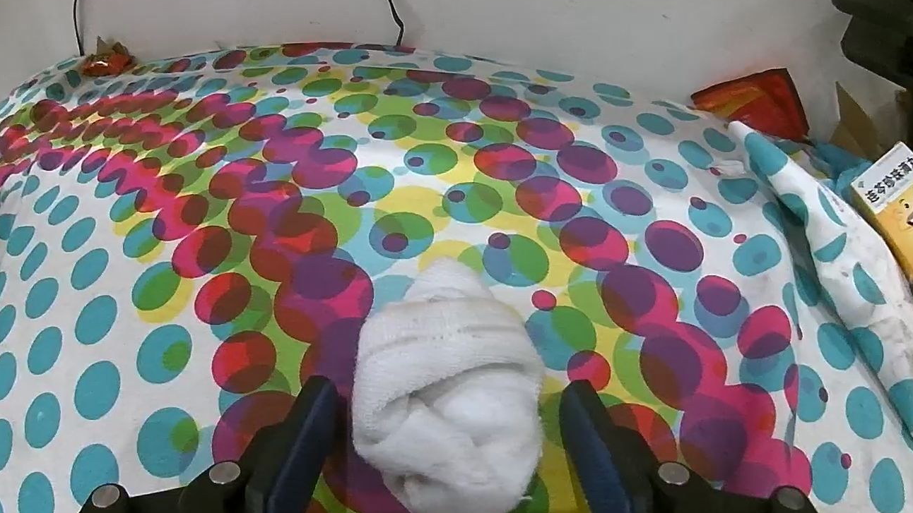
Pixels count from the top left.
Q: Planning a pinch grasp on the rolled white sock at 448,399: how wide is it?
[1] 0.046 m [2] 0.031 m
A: 1
